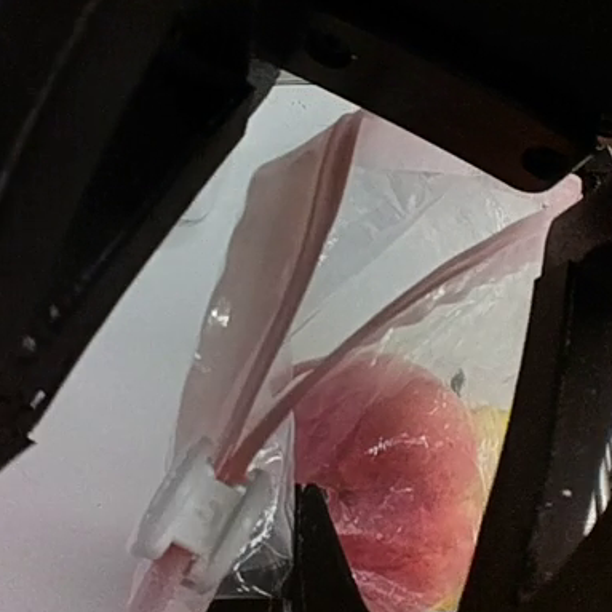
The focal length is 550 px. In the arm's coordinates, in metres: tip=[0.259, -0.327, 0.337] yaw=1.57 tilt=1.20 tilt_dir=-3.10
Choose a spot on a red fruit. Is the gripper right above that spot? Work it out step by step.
Red fruit: at (400, 480)
Spot straight below the gripper: (341, 608)
Offset right in the picture ≈ 0.024 m
Offset up in the picture ≈ 0.011 m
Picture right, in the arm's axes = (cos(yaw), sin(yaw)) = (cos(1.57), sin(1.57)) = (0.001, 1.000)
Picture up, in the arm's axes = (-sin(yaw), cos(yaw)) = (-1.000, 0.001)
Move = offset right × picture right + offset up × picture up = 0.024 × (0.001, 1.000) + 0.011 × (-1.000, 0.001) = (-0.011, 0.024) m
New position = tip + move = (0.259, -0.327) + (-0.011, 0.024) = (0.248, -0.303) m
Length of the move = √((-0.011)² + 0.024²) = 0.026 m
Lined up (within 0.02 m)? 0.026 ≥ 0.02, so no
